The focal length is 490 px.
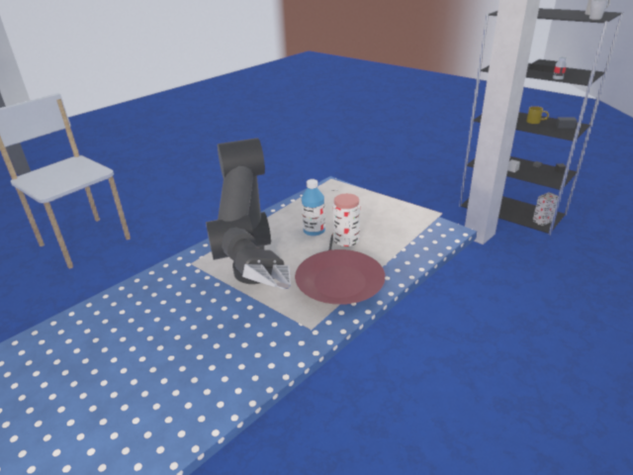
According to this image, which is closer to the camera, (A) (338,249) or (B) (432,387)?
(A) (338,249)

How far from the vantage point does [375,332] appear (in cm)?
226.5

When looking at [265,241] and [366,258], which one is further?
[366,258]

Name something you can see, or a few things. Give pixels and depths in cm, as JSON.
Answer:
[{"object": "plate", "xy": [339, 276], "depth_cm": 128.3}, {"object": "bottle", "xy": [313, 210], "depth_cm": 141.3}, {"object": "jar", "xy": [346, 220], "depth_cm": 135.1}]

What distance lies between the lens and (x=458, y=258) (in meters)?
2.733

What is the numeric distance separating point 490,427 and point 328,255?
1.022 metres

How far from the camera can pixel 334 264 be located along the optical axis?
1326 mm

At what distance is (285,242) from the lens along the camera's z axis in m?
1.434

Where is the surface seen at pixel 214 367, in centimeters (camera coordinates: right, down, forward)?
(-22.0, 27.9, 103.7)

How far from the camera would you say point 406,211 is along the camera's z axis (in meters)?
1.565

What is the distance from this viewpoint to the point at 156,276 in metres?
1.316

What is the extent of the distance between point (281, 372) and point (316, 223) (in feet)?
1.751

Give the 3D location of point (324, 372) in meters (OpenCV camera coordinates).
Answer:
(0.034, 0.575, 2.074)

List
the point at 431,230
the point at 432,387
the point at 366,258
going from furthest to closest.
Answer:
the point at 432,387
the point at 431,230
the point at 366,258

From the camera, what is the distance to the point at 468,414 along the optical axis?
1.884 m

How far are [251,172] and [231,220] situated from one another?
0.126m

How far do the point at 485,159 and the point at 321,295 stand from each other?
173.3cm

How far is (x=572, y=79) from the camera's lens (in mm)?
2523
